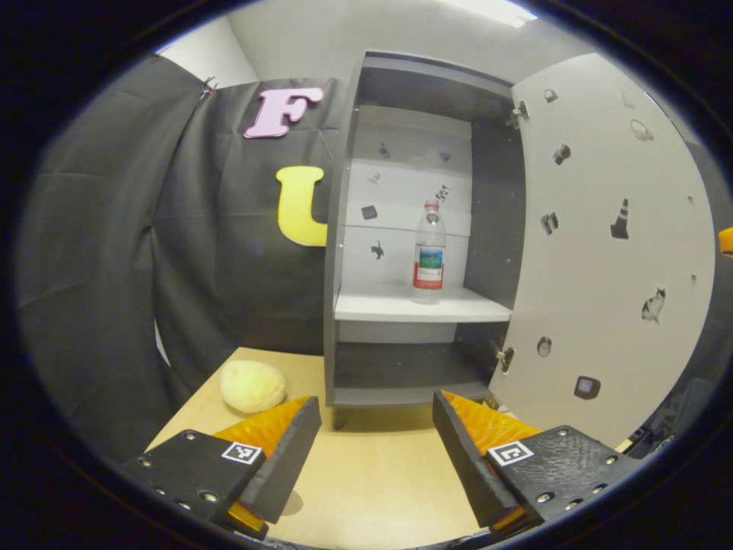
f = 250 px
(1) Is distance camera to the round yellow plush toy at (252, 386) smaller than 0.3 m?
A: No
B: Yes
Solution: A
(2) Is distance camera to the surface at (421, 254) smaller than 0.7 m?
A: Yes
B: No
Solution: A
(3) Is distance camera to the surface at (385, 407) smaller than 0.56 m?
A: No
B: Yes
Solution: B
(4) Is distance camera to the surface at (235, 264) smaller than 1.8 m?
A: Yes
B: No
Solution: A
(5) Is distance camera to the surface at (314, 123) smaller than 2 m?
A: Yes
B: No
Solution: A
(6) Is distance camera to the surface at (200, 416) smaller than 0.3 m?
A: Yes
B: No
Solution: B
